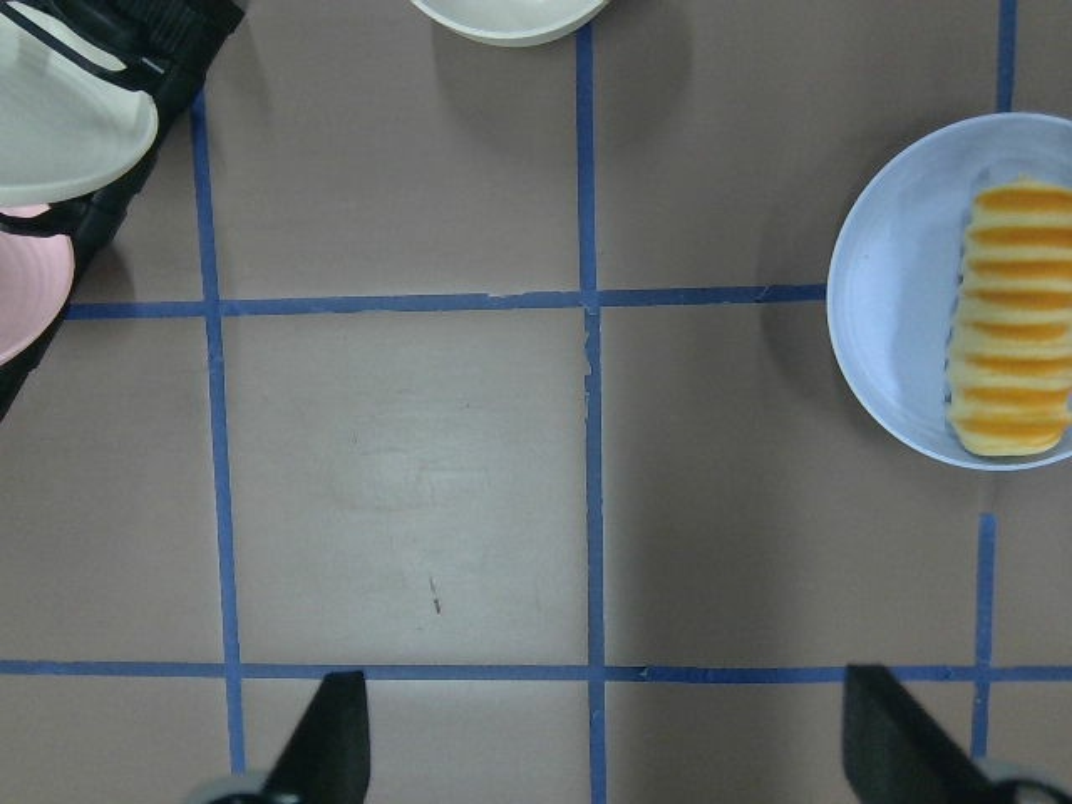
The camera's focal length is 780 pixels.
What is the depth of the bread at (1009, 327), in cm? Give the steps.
Actual size: about 15.0 cm
Opposite edges: (1009, 185), (1009, 454)
Apparent size = 454 - 185 = 269 px
Depth = focal length * actual size / apparent size = 780 * 15.0 / 269 = 43.5 cm
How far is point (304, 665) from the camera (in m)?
0.515
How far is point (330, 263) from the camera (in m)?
0.487
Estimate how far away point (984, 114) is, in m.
0.455
